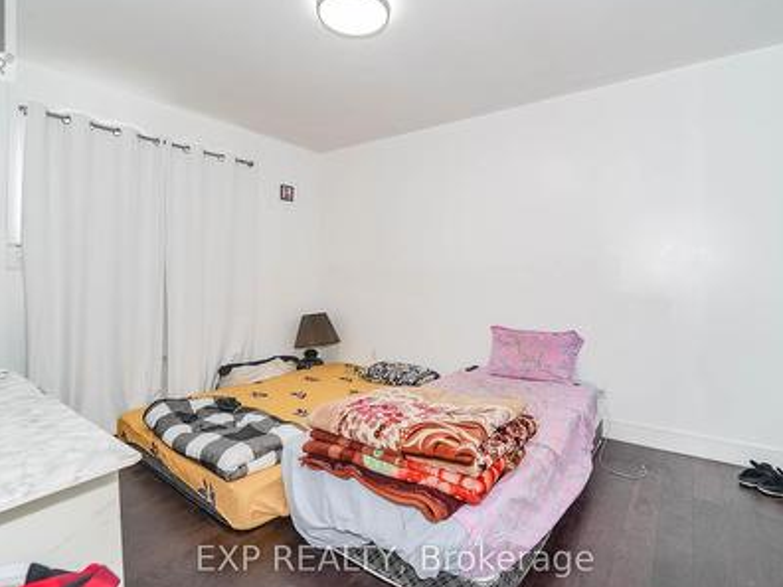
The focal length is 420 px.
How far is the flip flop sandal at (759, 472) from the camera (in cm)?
230.0
